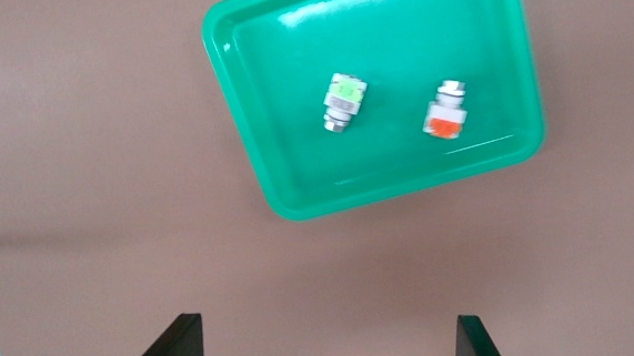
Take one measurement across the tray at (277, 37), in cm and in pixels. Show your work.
Actual span ≈ 33.2 cm
Edge pixels: (236, 125), (528, 27)
Apparent span = √((528 − 236)² + (125 − 27)²) = 308 px
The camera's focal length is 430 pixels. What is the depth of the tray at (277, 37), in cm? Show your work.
Distance = focal length × actual span / apparent span = 430 × 33.2 / 308 = 46.4 cm
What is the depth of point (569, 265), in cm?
55.9
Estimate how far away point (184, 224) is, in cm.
56.7
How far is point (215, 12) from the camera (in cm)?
45.6
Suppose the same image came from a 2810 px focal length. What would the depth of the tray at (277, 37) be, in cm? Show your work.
Distance = focal length × actual span / apparent span = 2810 × 33.2 / 308 = 302.9 cm
